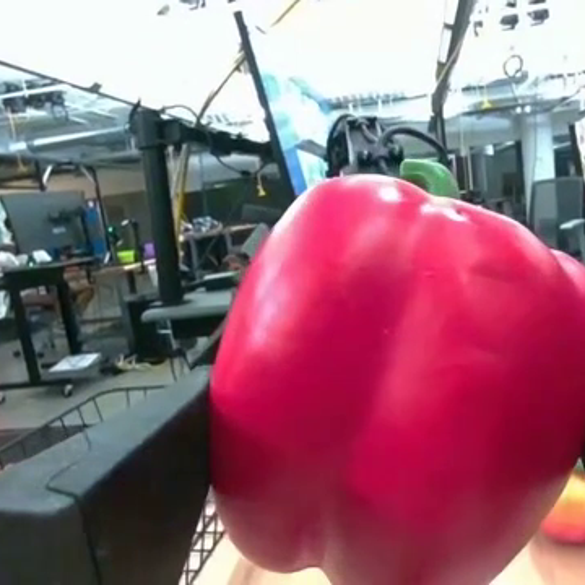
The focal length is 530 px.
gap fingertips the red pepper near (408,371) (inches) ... 1
